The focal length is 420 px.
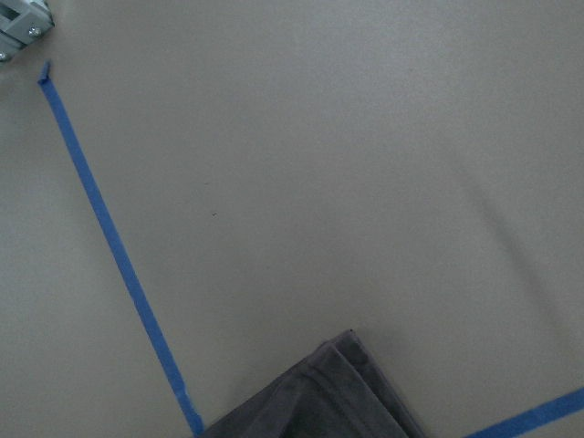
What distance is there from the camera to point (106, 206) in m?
0.299

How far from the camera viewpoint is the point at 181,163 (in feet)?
0.941

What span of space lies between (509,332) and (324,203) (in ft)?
0.412

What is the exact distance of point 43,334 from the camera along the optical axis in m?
0.304

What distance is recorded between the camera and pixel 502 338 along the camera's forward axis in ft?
0.756

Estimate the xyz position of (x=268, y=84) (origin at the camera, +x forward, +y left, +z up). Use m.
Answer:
(0.275, 0.016, 0.087)

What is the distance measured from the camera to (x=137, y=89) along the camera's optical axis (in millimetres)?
298

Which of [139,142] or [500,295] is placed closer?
[500,295]

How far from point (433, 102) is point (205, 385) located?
0.226 metres

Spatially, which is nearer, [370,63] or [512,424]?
[512,424]

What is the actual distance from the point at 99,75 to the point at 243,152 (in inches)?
5.03

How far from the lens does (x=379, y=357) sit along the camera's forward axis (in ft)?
0.805

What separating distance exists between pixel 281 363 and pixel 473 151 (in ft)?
0.557

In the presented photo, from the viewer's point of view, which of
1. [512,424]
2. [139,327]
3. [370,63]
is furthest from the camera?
[139,327]

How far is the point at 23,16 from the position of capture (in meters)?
0.295

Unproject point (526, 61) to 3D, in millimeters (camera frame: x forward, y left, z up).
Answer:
(240, -133, 89)

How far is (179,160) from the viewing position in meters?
0.287

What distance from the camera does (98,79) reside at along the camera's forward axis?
12.09 inches

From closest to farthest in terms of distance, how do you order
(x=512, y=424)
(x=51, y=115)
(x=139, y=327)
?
(x=512, y=424) → (x=139, y=327) → (x=51, y=115)

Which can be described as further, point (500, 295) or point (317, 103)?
point (317, 103)

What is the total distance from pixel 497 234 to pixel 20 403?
13.51 inches

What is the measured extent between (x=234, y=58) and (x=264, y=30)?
0.089ft

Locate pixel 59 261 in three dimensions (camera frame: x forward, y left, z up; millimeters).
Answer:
(305, 169, -32)
